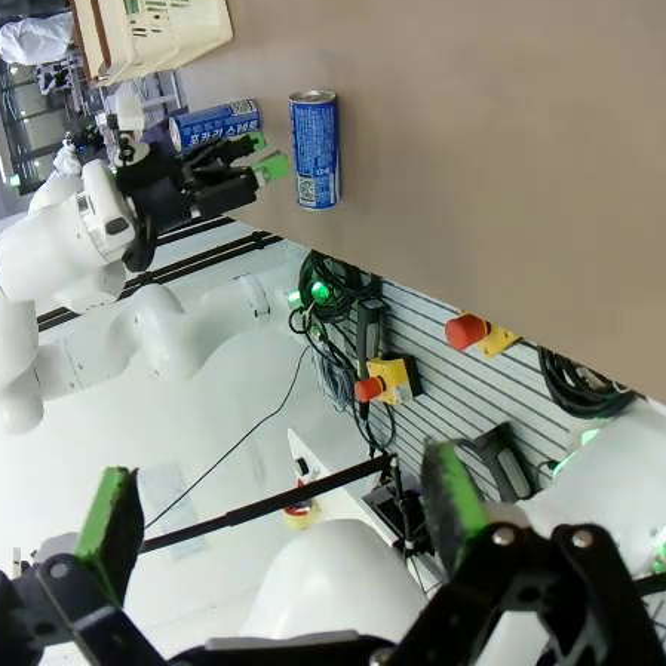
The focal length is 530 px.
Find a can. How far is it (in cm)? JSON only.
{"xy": [315, 132], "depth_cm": 56.5}
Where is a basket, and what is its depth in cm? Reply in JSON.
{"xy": [150, 12], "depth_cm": 68.8}
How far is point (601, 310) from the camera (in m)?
0.335
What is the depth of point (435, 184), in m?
0.469
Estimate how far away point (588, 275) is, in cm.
33.8
